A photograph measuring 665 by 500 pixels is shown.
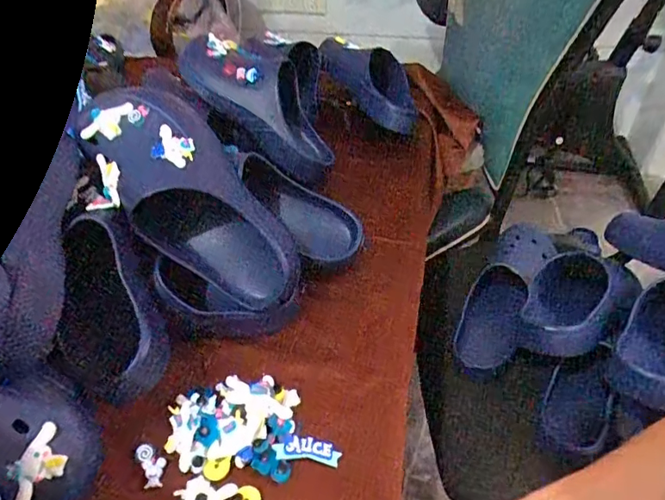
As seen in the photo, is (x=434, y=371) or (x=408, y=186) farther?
(x=408, y=186)

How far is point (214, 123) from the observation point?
81.7cm

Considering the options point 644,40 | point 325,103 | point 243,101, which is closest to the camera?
point 243,101

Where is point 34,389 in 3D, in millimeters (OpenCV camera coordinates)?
(-249, 116, 414)

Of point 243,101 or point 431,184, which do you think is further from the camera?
point 431,184

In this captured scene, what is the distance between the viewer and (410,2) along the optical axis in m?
1.749

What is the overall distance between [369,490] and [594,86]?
1.621 metres

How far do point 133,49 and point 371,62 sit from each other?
3.935 ft

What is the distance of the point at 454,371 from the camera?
0.764m

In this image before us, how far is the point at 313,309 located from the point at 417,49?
2.001 meters

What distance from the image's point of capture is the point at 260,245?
0.537m

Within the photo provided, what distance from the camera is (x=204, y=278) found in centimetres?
54.4

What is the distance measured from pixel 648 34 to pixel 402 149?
3.578 feet

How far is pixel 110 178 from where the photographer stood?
528mm

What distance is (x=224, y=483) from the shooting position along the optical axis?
452 millimetres

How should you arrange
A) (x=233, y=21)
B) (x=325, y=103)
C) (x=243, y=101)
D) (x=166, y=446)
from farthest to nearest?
(x=233, y=21), (x=325, y=103), (x=243, y=101), (x=166, y=446)

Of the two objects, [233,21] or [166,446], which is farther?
[233,21]

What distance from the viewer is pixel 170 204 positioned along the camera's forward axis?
0.515 metres

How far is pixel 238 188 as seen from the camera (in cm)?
54.1

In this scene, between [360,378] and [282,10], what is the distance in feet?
7.002

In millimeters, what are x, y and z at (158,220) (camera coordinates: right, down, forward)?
(-182, -31, 518)

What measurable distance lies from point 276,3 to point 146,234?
204.9 centimetres

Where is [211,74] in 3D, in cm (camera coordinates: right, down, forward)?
(-18.8, -27.2, 76.9)
